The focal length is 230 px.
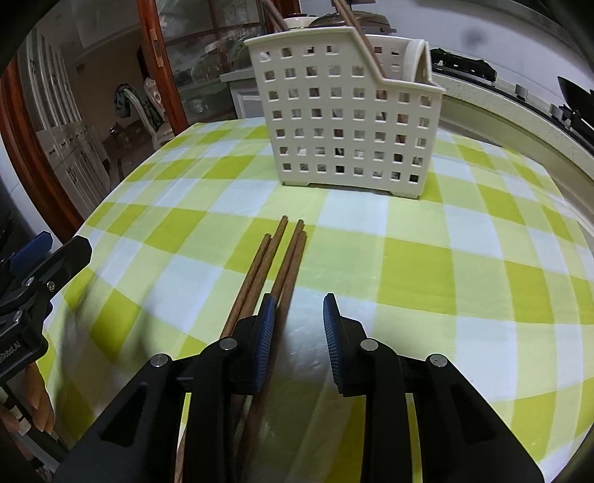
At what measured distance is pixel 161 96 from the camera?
77.1 cm

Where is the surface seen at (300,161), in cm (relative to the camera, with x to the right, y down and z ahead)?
(0.2, -7.8, 20.2)

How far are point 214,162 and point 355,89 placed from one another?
0.767 ft

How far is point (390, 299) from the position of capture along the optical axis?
5.39 inches

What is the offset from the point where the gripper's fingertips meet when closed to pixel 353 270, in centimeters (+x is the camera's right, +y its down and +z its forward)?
(3.7, -2.0, 2.6)

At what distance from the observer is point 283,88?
0.492ft

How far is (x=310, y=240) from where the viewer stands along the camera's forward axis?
0.179m

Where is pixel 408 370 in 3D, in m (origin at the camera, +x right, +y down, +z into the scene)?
(0.038, 0.043, 0.064)

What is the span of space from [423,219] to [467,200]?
0.072 meters

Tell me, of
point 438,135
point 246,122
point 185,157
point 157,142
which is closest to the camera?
point 438,135

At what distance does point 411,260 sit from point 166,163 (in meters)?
0.402

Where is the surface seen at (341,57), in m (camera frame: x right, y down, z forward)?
(0.030, -0.132, 0.118)

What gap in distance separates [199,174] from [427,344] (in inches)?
12.44

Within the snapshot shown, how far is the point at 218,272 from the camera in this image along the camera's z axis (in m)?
0.169

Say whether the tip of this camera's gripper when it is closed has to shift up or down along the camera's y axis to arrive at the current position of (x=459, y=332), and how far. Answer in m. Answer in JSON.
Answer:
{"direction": "down", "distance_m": 0.019}

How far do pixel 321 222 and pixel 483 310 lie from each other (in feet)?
0.484

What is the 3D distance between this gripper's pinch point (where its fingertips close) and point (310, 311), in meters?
0.013

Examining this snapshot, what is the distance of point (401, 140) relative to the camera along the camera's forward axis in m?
0.159

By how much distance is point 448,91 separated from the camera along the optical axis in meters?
0.301

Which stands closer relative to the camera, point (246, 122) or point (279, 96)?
point (279, 96)

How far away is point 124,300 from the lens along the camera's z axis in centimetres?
16.1

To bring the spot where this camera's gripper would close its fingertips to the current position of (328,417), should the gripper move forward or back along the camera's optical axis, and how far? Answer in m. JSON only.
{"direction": "back", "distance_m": 0.033}

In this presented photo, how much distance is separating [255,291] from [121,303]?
135 mm

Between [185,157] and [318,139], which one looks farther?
[185,157]

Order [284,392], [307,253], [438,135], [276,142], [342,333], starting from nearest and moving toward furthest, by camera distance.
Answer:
1. [342,333]
2. [284,392]
3. [307,253]
4. [276,142]
5. [438,135]

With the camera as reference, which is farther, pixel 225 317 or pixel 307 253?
pixel 307 253

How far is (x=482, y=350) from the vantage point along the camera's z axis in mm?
100
